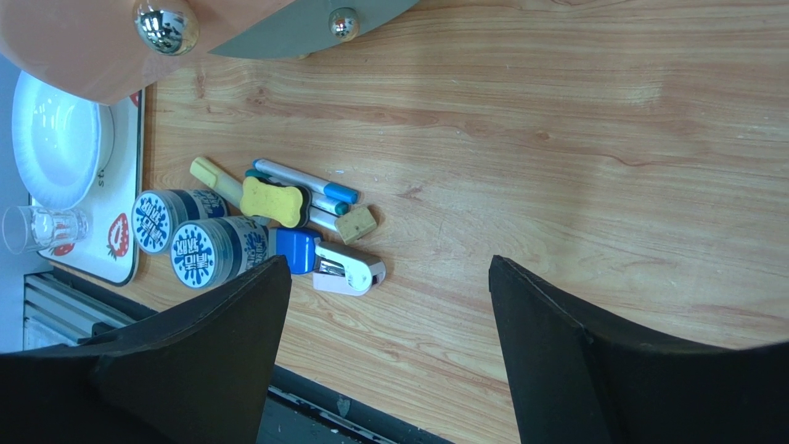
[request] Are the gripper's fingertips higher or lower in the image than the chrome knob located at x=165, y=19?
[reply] lower
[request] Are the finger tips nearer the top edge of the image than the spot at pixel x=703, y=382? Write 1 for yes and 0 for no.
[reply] 1
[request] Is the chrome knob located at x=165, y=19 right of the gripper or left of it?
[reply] left
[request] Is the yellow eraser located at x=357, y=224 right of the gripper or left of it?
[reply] left
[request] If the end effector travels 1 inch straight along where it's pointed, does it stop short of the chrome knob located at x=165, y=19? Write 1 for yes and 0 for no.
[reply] 1
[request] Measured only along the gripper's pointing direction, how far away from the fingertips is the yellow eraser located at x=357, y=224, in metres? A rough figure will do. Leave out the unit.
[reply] 0.13
